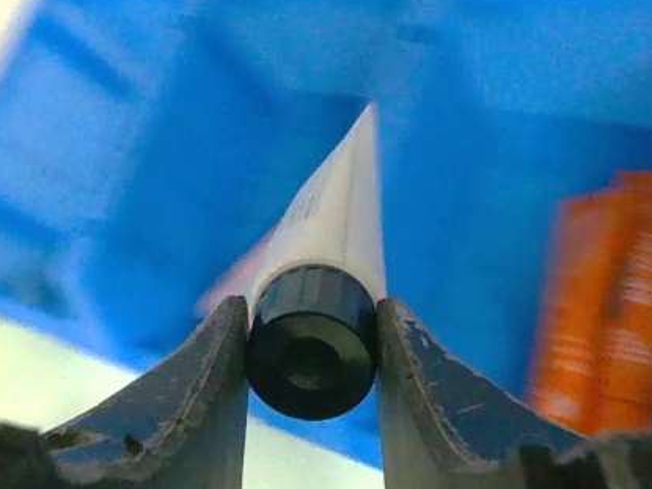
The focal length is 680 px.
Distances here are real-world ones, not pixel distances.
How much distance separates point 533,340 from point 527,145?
11.6 cm

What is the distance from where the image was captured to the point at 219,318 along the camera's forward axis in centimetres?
12.5

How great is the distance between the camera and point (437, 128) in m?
0.338

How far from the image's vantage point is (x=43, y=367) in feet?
1.624

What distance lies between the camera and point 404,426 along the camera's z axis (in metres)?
0.083

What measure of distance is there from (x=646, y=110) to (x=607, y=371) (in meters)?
0.142

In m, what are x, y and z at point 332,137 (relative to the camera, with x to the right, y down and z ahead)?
(0.004, -0.073, 0.458)

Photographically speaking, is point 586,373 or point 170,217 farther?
point 170,217

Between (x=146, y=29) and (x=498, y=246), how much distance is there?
0.962ft

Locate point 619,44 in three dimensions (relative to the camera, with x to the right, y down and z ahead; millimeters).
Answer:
(138, -94, 317)

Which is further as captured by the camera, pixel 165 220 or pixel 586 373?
pixel 165 220

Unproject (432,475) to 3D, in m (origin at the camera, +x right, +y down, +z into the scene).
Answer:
(0.010, 0.022, 0.065)

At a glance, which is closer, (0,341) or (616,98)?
(616,98)

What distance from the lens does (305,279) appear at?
13.2 cm

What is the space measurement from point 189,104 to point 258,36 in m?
0.069

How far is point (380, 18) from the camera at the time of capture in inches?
14.25

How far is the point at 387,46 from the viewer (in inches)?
15.25

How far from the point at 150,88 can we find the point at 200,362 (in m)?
0.317

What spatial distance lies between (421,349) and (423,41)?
0.247 meters

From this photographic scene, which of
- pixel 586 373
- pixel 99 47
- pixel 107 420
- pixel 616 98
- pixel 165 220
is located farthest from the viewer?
pixel 99 47

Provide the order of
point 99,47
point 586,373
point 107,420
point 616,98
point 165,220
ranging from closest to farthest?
point 107,420
point 586,373
point 616,98
point 165,220
point 99,47

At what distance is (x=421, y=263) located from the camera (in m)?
0.355

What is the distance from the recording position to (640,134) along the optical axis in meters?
0.370
